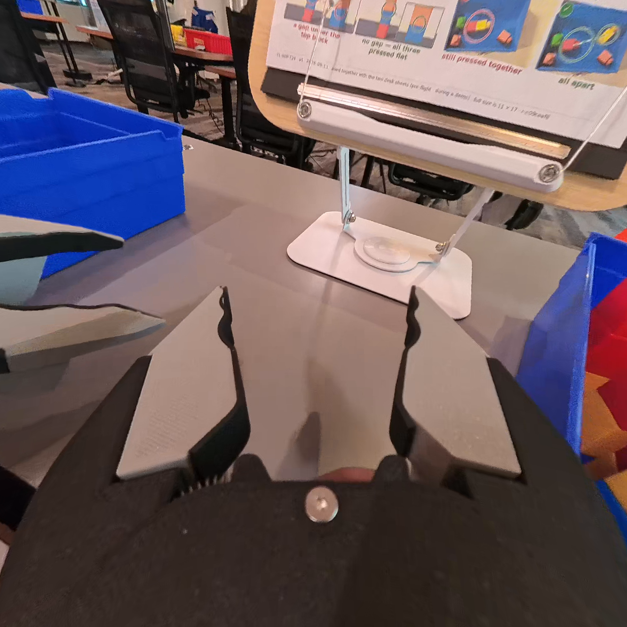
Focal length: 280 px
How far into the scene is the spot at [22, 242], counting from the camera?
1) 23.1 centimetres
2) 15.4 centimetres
2
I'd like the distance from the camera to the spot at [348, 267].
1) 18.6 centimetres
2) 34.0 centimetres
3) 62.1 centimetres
2
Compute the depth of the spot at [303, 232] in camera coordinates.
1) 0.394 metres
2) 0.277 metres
1
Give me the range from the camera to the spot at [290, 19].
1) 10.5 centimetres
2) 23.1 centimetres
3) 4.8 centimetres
2
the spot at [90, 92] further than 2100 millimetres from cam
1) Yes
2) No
1
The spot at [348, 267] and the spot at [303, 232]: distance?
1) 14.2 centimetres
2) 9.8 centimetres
2
